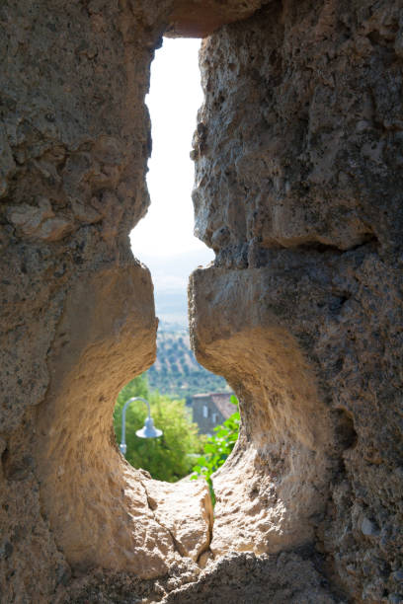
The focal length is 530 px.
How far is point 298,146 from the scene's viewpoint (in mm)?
1653

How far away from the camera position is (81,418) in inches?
63.1

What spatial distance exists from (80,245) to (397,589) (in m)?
1.24

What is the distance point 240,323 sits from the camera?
1.72 m

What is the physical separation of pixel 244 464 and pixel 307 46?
153 cm

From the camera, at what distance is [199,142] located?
2.03 meters

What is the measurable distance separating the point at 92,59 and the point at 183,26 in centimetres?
53

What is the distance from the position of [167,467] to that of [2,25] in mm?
8032

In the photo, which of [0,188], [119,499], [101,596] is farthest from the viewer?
[119,499]

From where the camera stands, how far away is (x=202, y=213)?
6.68ft

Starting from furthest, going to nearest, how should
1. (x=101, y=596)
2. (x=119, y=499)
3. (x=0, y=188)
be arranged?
(x=119, y=499) > (x=101, y=596) > (x=0, y=188)

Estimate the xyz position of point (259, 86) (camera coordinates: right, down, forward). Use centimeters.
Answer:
(20, -74, 180)

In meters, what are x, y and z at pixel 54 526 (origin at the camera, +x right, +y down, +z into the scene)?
(-0.41, 0.63, 1.48)

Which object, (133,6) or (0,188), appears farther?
(133,6)

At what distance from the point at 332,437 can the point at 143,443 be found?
7638 millimetres

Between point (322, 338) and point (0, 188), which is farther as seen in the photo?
point (322, 338)

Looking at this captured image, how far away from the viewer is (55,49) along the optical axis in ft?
4.61

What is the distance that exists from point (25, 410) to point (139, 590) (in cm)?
68

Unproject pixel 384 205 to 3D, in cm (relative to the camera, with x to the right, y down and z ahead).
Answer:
(50, -26, 144)

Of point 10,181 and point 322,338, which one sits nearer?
point 10,181

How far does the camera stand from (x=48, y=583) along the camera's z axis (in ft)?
4.70

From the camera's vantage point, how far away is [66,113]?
1405mm

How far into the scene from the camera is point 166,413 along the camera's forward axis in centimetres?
993
